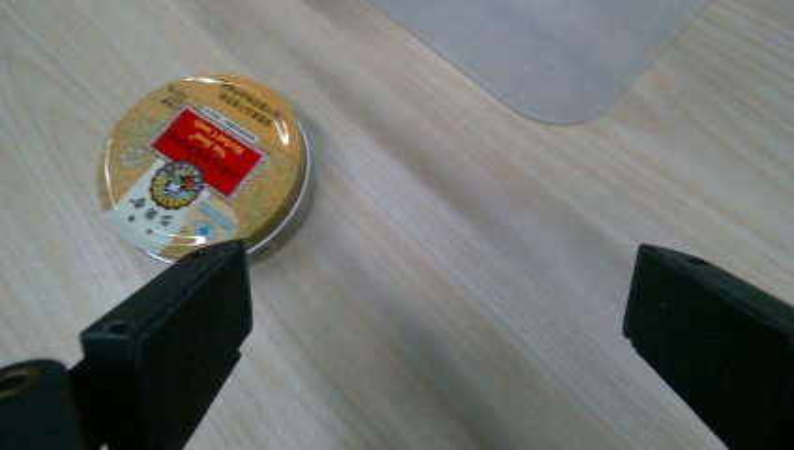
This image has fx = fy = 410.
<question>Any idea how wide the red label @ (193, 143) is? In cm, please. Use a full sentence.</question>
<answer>From the image, the width of the red label @ (193, 143) is estimated at 1.5cm.</answer>
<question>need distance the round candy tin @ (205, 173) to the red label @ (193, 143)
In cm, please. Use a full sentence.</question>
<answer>Measured point to point, the round candy tin @ (205, 173) and the red label @ (193, 143) are 1.3cm apart.</answer>
